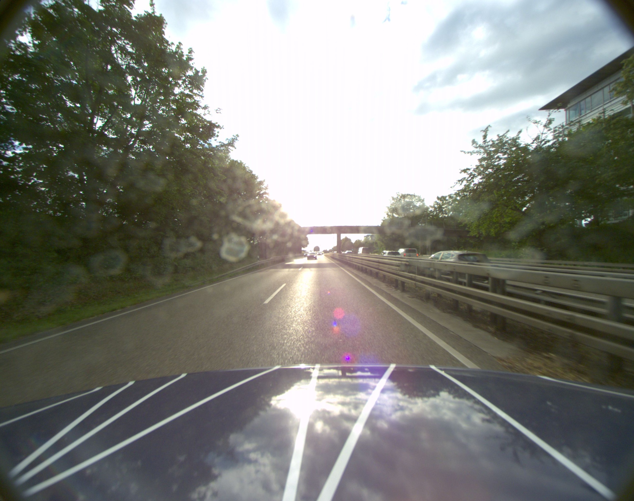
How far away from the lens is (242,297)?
27.2ft

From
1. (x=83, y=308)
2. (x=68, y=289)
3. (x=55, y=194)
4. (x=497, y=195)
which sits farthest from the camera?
(x=497, y=195)

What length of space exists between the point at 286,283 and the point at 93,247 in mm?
9313

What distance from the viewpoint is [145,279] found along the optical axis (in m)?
12.6

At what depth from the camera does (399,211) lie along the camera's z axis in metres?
50.0

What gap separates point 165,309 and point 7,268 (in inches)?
243

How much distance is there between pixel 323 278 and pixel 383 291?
16.8 feet

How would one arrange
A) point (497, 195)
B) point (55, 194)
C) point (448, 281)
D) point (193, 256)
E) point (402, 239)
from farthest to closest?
point (402, 239) → point (193, 256) → point (497, 195) → point (55, 194) → point (448, 281)

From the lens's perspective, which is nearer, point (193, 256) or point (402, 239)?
point (193, 256)

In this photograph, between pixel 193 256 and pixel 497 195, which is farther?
pixel 193 256

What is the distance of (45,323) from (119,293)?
4284 mm

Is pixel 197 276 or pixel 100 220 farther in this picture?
pixel 197 276

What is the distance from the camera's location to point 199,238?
65.4ft

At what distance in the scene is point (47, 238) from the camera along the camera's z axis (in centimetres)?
933

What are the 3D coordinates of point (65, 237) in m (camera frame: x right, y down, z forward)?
(-10.57, -0.66, 9.31)

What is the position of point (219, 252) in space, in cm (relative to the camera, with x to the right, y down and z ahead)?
(-1056, -8, 2386)

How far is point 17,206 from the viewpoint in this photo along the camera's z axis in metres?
8.93

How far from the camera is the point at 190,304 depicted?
7462mm

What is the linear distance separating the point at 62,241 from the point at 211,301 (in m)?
7.22

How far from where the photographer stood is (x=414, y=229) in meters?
37.9

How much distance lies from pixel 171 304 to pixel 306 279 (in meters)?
6.87

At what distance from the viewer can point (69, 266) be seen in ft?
30.8

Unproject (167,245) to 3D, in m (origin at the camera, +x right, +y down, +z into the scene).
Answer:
(-10.35, -0.48, 15.28)
